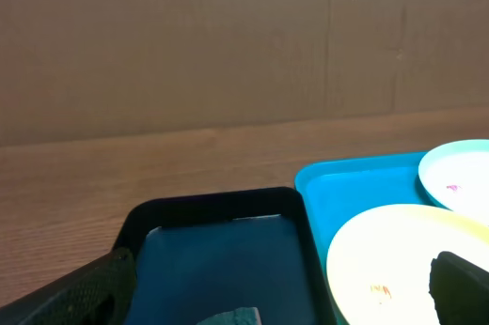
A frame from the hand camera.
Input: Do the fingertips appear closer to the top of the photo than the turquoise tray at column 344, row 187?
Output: No.
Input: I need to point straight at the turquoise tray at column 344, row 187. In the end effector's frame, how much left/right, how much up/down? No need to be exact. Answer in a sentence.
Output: To center the turquoise tray at column 344, row 187 on the tool axis, the gripper moves 8 centimetres to the right and 15 centimetres down.
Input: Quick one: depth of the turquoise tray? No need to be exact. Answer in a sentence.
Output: Measured from the camera, the turquoise tray is 41 centimetres away.
